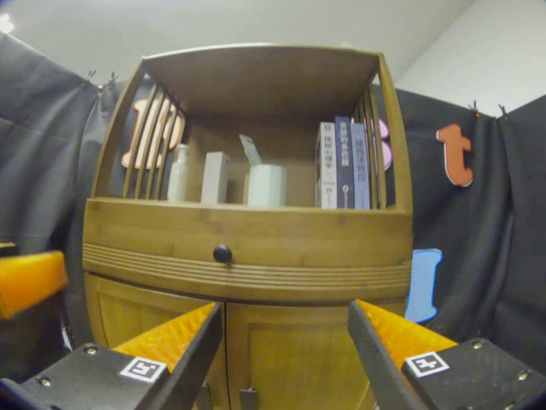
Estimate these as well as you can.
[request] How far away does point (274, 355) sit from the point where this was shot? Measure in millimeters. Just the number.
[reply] 308
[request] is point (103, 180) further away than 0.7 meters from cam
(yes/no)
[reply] No.
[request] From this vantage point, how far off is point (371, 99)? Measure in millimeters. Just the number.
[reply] 504
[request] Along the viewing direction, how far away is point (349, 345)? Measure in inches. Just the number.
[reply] 12.0
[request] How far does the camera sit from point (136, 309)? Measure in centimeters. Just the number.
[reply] 32.0
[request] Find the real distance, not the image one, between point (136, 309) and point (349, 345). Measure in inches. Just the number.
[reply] 13.3
